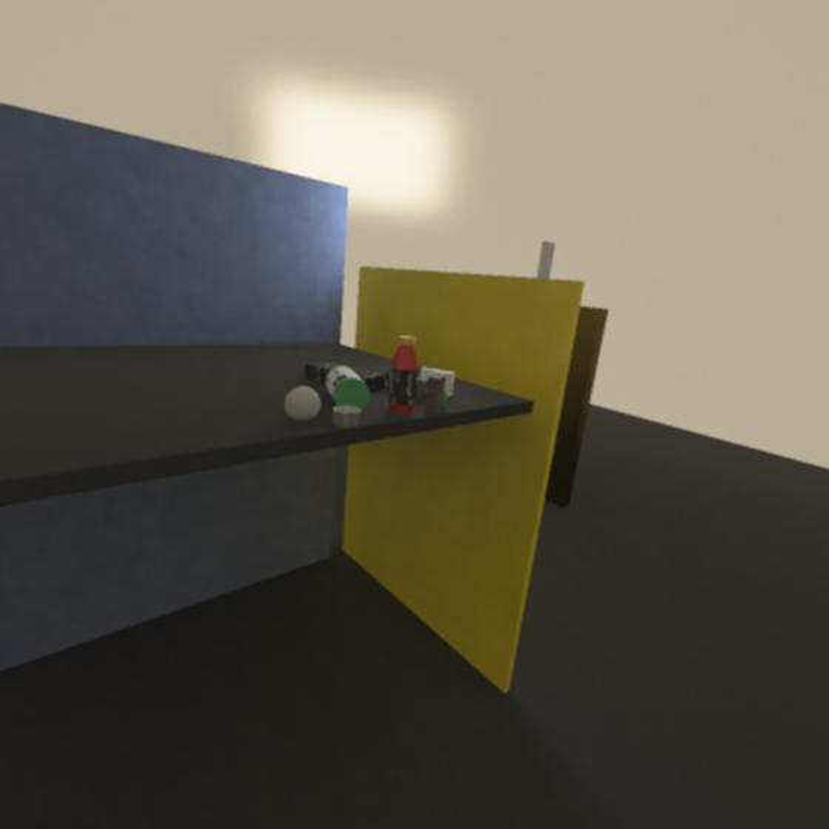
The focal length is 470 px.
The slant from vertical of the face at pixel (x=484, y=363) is 0°.
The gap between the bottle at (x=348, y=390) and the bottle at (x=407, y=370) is 4.5 centimetres.
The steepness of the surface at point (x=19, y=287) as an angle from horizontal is 90°.
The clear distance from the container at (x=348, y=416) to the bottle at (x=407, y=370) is 9.9 centimetres.
